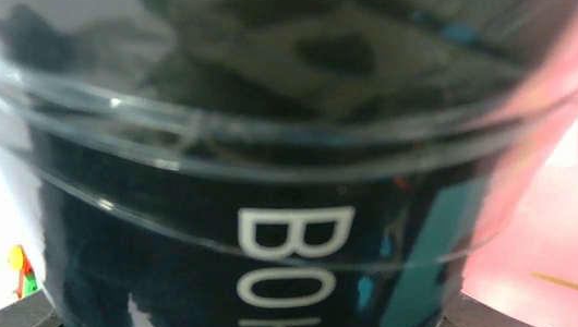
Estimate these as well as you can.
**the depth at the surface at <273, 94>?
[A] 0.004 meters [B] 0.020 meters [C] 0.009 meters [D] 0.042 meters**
[D] 0.042 meters

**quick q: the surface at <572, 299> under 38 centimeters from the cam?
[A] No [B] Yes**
[B] Yes

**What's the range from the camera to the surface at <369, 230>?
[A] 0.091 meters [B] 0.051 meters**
[B] 0.051 meters

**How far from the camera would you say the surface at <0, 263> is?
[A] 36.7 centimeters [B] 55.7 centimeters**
[B] 55.7 centimeters

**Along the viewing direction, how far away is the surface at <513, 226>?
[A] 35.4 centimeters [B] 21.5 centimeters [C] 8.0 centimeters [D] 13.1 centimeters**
[B] 21.5 centimeters

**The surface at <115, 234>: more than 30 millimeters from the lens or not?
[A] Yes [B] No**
[A] Yes

